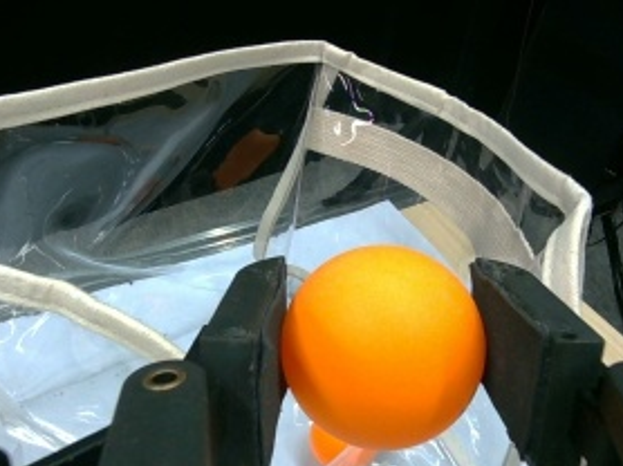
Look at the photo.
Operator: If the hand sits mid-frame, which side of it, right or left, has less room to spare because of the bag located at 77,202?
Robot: left
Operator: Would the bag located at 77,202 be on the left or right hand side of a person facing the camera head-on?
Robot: right
